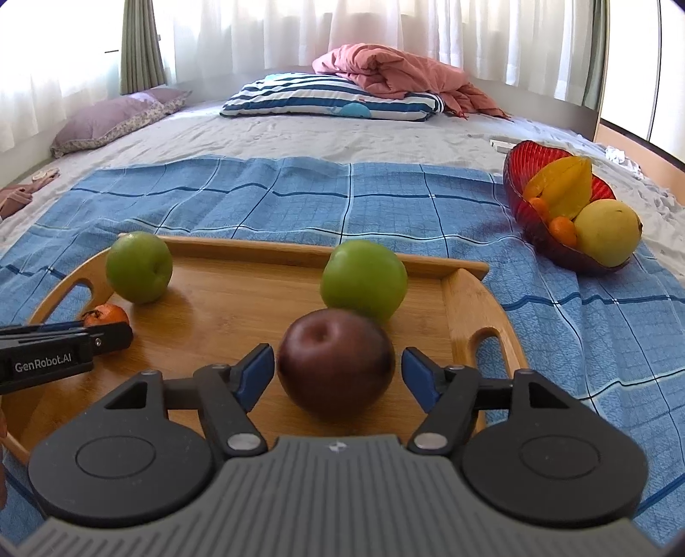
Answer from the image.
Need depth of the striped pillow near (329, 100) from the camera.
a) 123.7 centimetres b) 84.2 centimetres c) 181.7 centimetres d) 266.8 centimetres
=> b
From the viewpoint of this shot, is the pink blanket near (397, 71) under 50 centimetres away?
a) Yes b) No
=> b
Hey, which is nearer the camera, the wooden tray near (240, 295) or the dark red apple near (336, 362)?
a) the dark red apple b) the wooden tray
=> a
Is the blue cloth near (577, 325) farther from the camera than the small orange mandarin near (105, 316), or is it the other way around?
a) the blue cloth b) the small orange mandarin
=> a
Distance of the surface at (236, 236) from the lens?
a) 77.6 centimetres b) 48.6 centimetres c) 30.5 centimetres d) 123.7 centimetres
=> c
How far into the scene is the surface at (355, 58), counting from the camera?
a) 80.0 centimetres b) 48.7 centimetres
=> a
